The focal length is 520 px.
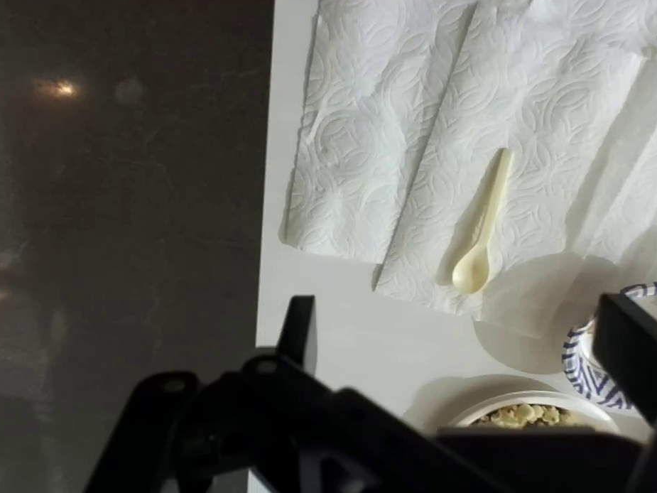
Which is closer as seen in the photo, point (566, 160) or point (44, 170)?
point (566, 160)

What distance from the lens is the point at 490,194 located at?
1.537 ft

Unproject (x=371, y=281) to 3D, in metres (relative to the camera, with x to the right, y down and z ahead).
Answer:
(0.044, 0.036, 0.523)

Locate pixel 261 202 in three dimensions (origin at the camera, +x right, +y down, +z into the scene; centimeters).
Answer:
(-16.7, -10.9, 131.7)

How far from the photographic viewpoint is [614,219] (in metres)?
0.47

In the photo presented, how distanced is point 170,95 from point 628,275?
105.4cm

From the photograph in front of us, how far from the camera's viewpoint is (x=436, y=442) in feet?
0.28

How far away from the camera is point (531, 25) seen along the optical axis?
40.5 cm

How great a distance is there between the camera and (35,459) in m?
1.76

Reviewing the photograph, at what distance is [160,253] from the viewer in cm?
139.5

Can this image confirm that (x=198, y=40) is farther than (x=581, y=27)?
Yes

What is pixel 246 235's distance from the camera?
1357 mm

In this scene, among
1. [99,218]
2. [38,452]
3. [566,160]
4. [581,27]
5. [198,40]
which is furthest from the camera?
[38,452]

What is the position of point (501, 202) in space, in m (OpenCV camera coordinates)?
(0.160, -0.040, 0.472)

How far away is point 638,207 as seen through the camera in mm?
459

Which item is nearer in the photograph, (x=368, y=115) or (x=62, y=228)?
(x=368, y=115)

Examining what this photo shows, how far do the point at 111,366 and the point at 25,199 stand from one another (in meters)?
0.53

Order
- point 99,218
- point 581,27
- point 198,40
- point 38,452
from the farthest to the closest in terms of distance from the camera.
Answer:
1. point 38,452
2. point 99,218
3. point 198,40
4. point 581,27

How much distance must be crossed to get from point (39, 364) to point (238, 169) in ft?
2.86

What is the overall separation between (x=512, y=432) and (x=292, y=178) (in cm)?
41.4

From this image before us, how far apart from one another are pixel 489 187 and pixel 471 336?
6.45 inches

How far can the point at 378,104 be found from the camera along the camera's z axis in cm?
44.8

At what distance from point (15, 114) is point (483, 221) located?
1220 millimetres
